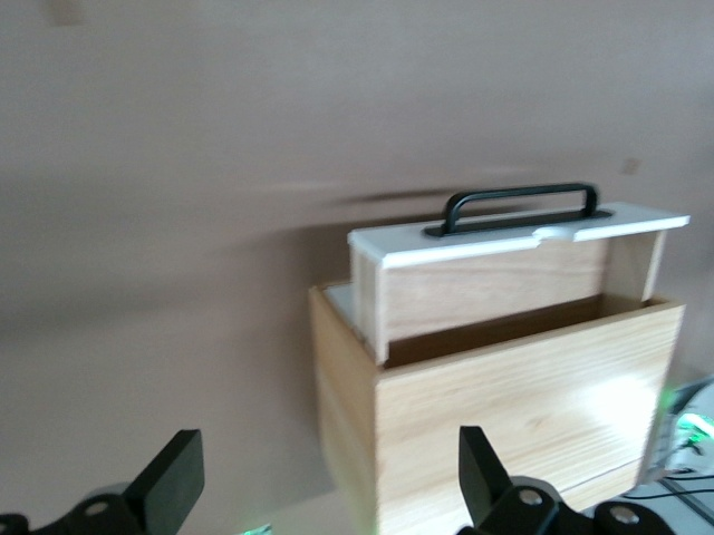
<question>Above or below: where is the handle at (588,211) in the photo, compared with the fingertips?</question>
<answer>Above.</answer>
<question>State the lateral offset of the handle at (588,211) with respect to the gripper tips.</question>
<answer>0.231 metres to the right.</answer>
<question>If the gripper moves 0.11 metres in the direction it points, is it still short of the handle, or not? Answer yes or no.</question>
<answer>Yes.</answer>
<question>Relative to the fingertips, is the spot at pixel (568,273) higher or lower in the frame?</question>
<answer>Higher.</answer>
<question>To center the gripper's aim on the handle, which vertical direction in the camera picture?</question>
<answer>Up.</answer>
